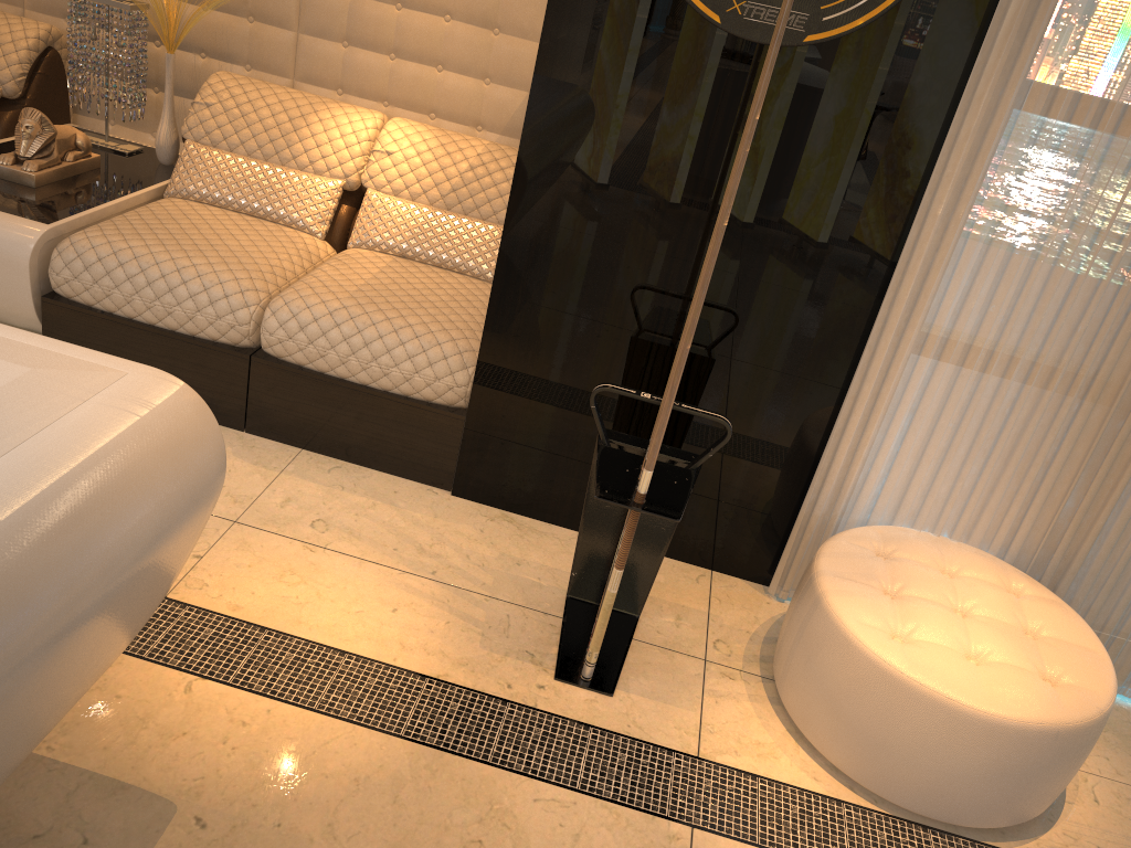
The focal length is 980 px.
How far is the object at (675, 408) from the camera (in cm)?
228.5
